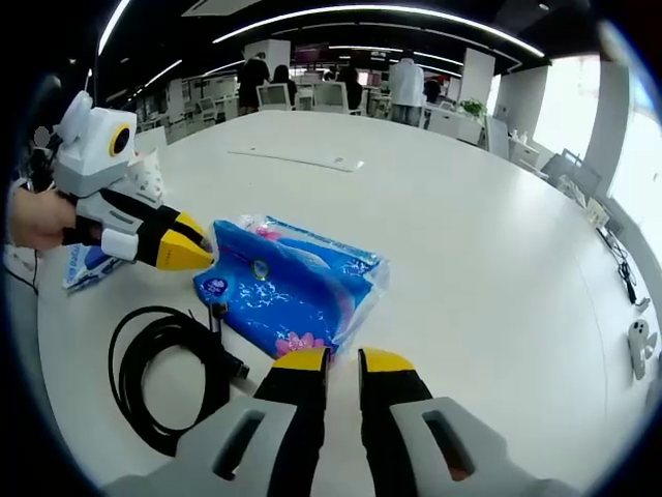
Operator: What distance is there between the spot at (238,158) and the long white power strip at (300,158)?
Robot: 13.3 centimeters
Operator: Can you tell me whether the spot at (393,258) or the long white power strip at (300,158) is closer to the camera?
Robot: The spot at (393,258)
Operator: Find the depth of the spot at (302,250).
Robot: 15.9 centimeters
